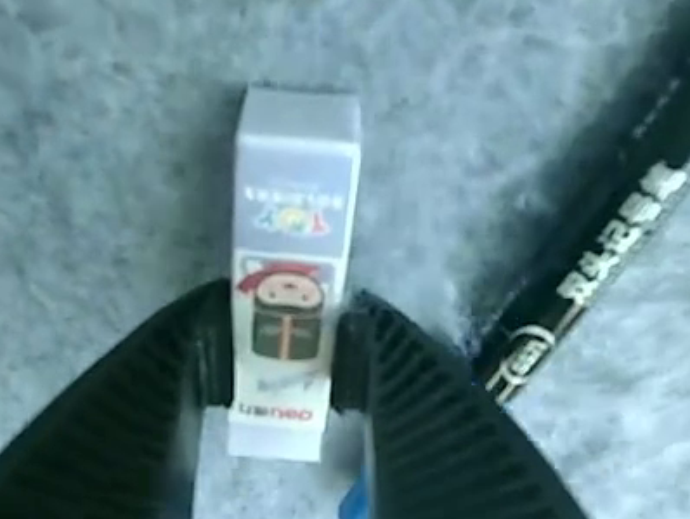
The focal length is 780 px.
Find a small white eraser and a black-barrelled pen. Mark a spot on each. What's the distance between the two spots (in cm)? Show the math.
Small white eraser: at (297, 190), depth ≈ 9.8 cm
Black-barrelled pen: at (635, 224), depth ≈ 10.6 cm
Offset in the image plane ≈ 4.6 cm
Depth offset = 10.6 - 9.8 = 0.8 cm
Distance = sqrt(offset in the image plane^2 + depth offset^2) = sqrt(4.6^2 + 0.8^2) = 4.7 cm
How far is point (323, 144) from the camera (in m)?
0.094
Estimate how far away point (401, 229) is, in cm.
11.6
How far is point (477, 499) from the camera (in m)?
0.085
